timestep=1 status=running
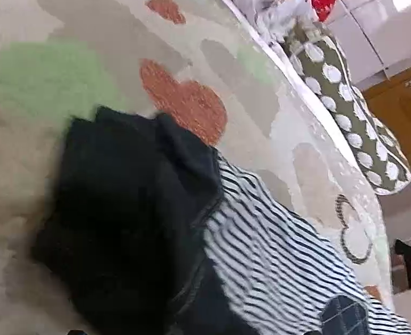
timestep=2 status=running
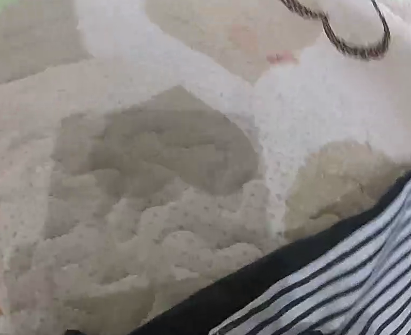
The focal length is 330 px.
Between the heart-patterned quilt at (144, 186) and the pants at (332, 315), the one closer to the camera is the pants.
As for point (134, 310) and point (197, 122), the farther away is point (197, 122).
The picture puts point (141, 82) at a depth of 6.4 in.
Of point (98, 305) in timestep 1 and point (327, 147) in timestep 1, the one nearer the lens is point (98, 305) in timestep 1.
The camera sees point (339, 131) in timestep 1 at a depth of 25.2 in.
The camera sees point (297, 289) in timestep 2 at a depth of 4.4 in.
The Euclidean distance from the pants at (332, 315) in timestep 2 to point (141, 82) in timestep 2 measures 5.4 in.
